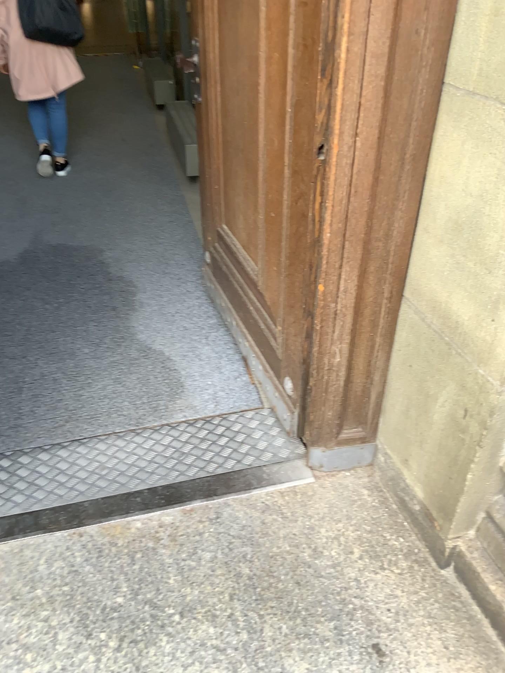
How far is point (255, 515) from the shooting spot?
64.3 inches

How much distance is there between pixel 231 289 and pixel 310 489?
0.84 metres

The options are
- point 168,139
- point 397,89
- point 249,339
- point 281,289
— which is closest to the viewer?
point 397,89

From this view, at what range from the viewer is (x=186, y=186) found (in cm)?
383

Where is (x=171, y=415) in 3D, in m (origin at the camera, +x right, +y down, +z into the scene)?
(-0.30, 0.30, 2.04)

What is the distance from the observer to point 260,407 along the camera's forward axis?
6.76 ft

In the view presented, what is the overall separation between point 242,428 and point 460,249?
41.8 inches

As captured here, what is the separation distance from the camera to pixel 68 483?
1.75 m

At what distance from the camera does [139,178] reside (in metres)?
4.03

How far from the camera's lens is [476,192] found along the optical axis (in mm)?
1077

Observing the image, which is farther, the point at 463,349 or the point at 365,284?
the point at 365,284

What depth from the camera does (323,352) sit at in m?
1.50

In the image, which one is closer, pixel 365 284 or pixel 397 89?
pixel 397 89

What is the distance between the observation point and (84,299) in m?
2.71

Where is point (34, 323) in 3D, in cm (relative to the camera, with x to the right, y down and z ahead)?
(-100, -5, 255)

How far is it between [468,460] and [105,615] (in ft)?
3.15

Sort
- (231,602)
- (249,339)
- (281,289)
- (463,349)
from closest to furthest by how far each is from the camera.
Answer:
1. (463,349)
2. (231,602)
3. (281,289)
4. (249,339)

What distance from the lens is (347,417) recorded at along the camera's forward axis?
65.5 inches

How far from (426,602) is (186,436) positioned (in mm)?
909

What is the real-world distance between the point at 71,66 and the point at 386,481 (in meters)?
3.26

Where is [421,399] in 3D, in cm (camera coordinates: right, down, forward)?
(43, 17, 142)

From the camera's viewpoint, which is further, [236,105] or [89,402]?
[89,402]

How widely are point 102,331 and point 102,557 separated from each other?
119 centimetres
